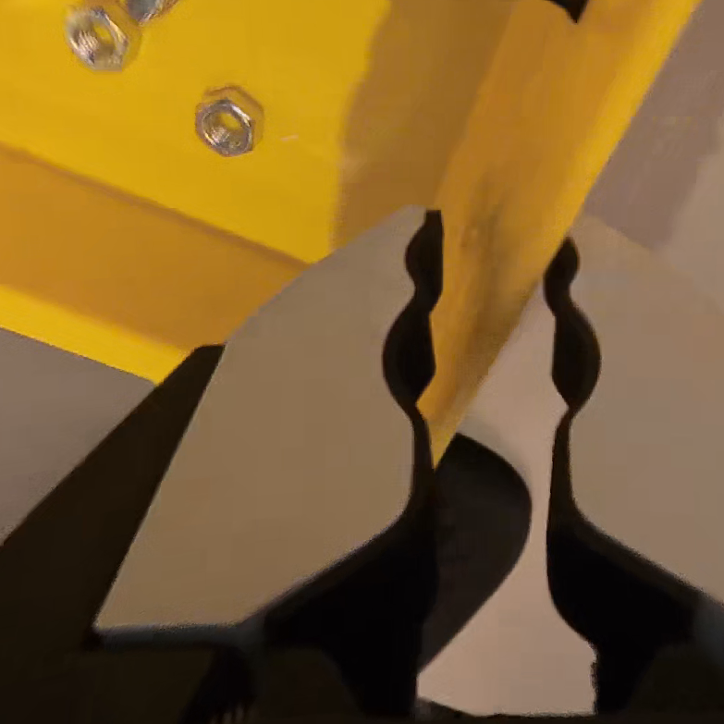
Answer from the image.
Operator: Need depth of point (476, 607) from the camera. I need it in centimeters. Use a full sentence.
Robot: From the viewpoint of this photo, point (476, 607) is 32.3 centimeters away.
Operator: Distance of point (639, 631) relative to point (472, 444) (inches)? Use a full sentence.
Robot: In the real scene, point (472, 444) and point (639, 631) are separated by 8.4 inches, point to point.
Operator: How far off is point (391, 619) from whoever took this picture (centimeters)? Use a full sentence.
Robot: The camera sees point (391, 619) at a depth of 7.9 centimeters.
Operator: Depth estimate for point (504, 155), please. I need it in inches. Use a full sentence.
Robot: Seen from the camera, point (504, 155) lies at a depth of 5.7 inches.
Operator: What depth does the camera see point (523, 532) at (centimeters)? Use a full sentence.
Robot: In camera coordinates, point (523, 532) has a depth of 29.2 centimeters.
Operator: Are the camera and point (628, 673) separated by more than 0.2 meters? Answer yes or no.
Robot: no
